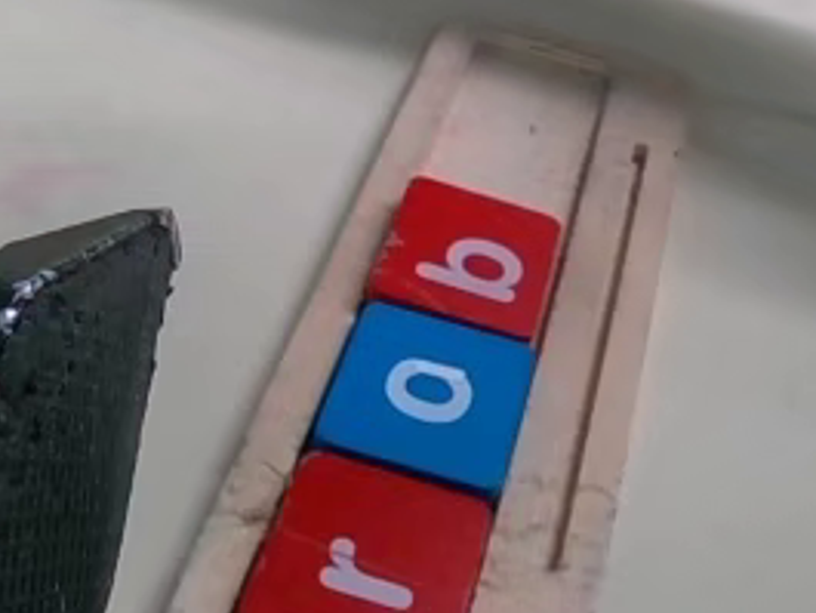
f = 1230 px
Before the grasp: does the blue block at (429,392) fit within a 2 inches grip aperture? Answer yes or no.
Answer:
yes
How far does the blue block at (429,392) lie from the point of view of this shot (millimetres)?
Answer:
roughly 209 millimetres
